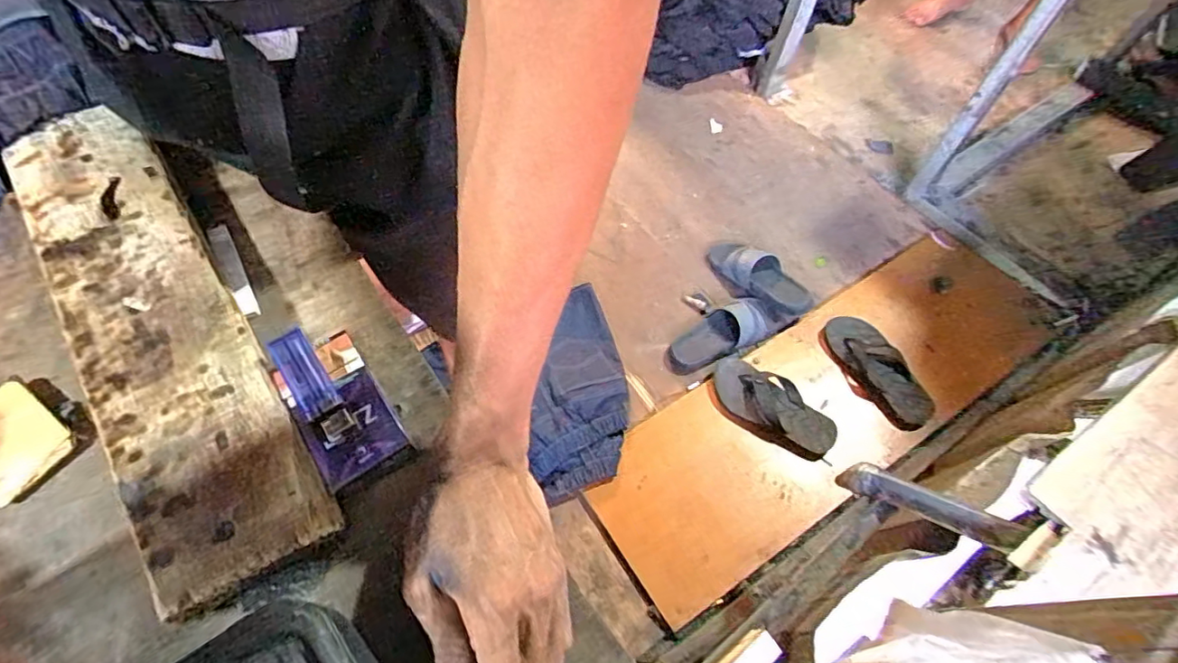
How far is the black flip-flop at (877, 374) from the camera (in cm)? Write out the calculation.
Edge pixels: (827, 322), (928, 422)
Real size ~ 31.3 cm
Size in pixels = sqrt((928 - 827)**2 + (422 - 322)**2) = 142 px
Focal length ~ 580 px
Depth = focal length * real size / size in pixels = 580 * 31.3 / 142 = 127.8 cm
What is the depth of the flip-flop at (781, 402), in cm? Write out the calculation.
Edge pixels: (710, 379), (837, 438)
Real size ~ 30.0 cm
Size in pixels = sqrt((837 - 710)**2 + (438 - 379)**2) = 140 px
Depth = focal length * real size / size in pixels = 580 * 30.0 / 140 = 124.3 cm
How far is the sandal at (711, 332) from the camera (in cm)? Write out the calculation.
Edge pixels: (664, 358), (764, 312)
Real size ~ 25.5 cm
Size in pixels = sqrt((764 - 664)**2 + (358 - 312)**2) = 110 px
Depth = focal length * real size / size in pixels = 580 * 25.5 / 110 = 134.5 cm
